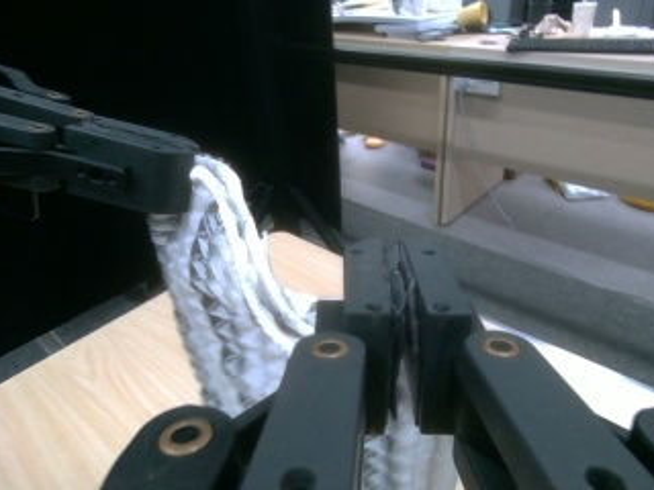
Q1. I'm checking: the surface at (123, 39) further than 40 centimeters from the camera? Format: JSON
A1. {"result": true}

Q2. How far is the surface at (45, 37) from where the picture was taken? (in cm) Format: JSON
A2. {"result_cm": 94.4}

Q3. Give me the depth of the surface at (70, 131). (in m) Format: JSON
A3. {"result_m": 0.148}

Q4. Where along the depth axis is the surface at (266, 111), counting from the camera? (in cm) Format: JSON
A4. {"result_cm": 143.2}

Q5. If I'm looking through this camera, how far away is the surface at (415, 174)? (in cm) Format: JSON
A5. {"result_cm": 230.6}

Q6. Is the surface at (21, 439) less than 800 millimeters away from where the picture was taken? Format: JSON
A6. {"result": true}

